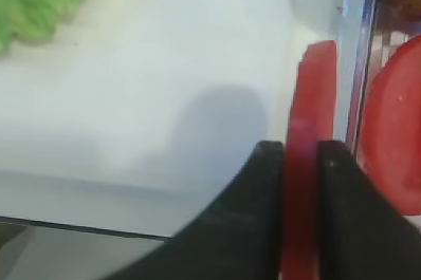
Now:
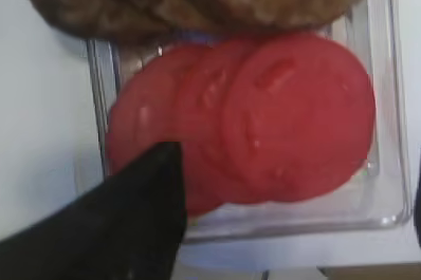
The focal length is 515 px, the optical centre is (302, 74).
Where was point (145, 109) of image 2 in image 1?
[404, 89]
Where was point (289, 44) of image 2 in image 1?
out of view
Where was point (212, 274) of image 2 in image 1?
hidden
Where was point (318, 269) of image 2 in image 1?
out of view
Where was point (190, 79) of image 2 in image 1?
out of view
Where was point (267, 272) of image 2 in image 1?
out of view
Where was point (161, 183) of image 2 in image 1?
on the gripper
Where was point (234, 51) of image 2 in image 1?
out of view
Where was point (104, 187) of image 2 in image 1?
on the gripper
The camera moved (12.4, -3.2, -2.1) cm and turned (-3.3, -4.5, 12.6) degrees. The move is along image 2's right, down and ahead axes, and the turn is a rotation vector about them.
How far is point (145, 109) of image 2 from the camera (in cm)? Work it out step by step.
Same point in image 1: (404, 89)
Lens distortion: small
With the camera's turn undone = (404, 89) rotated by (3.3, 4.5, -12.6) degrees = (444, 32)
Shift in x = 444 - 145 = 299 px
Pixels from centre = 444 - 302 = 142 px
Depth = (focal length * move right - pixels from centre * move ahead) / shift = (515 * 12.4 - 142 * (-2.1)) / 299 = (6386 - (-298.2)) / 299 = 6684.2 / 299 = 22.4 cm
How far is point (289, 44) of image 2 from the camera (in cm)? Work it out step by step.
Same point in image 1: out of view, so can't triangulate
Estimated depth ~ 24.0 cm
